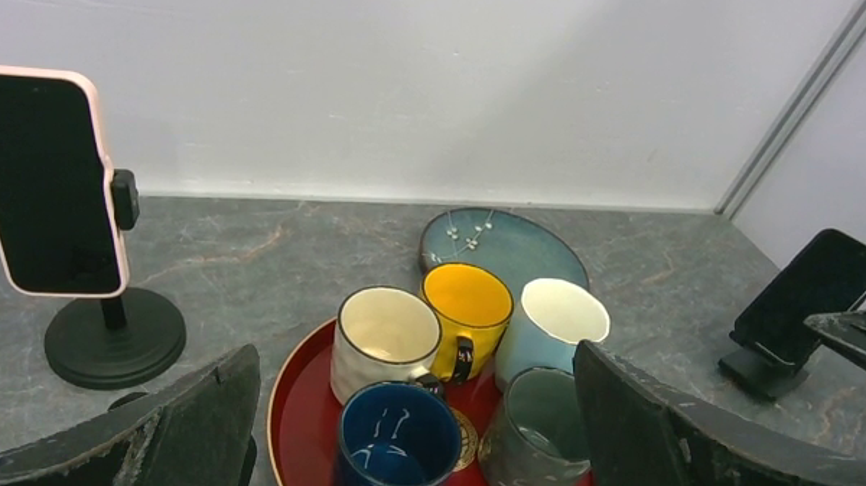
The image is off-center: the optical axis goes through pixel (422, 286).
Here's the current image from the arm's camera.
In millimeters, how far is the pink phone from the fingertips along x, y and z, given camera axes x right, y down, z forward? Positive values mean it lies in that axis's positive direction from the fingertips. (-235, -85, 199)
